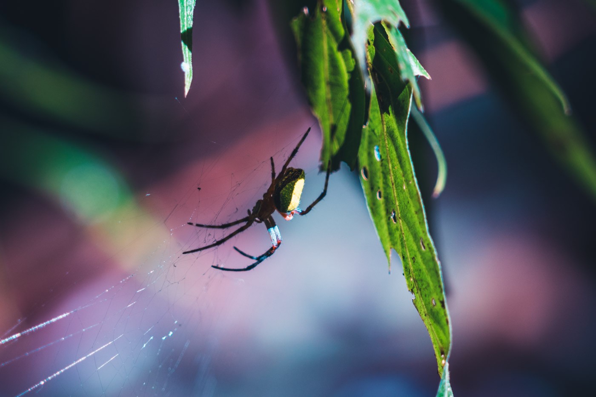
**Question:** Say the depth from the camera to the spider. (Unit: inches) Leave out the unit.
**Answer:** 4.5

